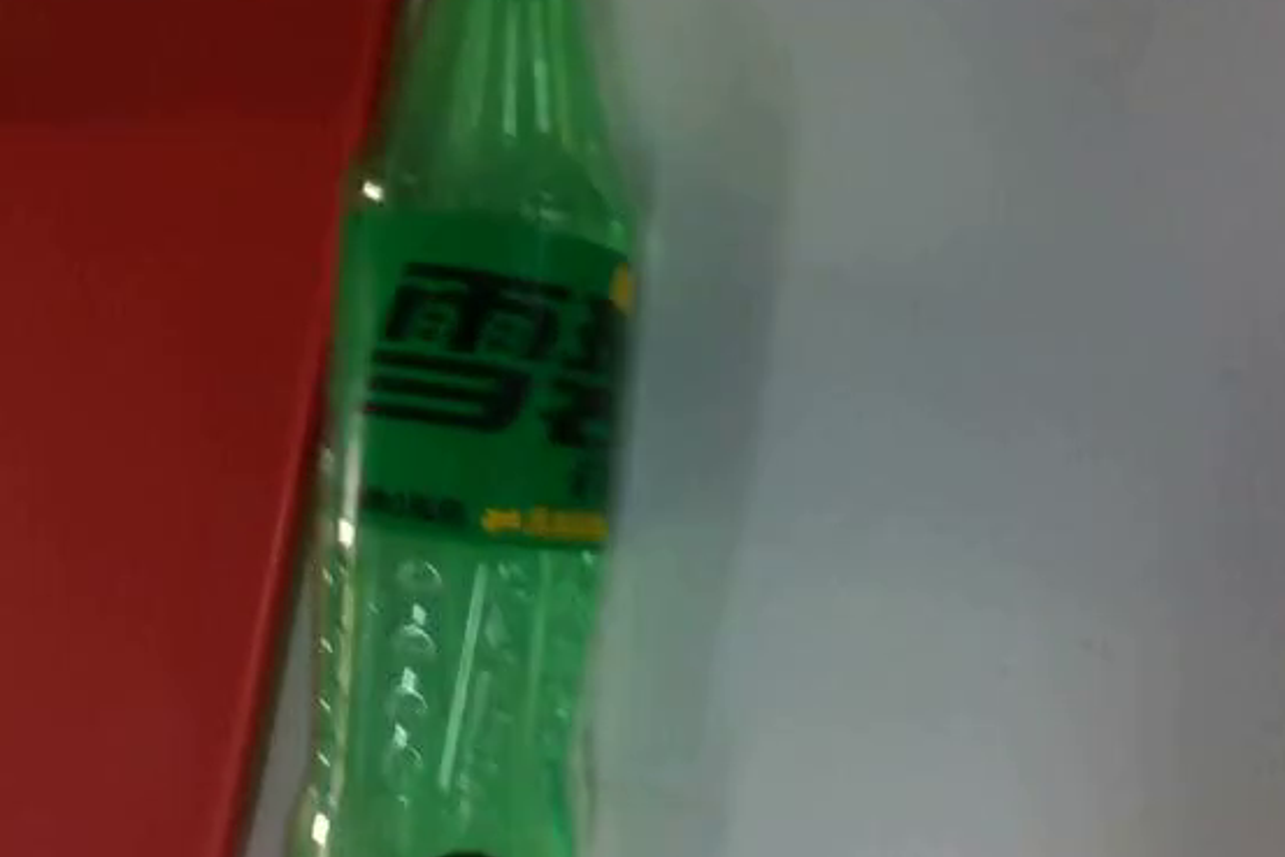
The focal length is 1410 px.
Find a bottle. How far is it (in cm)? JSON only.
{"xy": [486, 279], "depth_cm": 27.6}
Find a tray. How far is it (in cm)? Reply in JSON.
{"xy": [84, 161], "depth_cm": 36.0}
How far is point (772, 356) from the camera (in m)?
0.32
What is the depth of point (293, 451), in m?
0.34
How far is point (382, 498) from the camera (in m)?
0.28
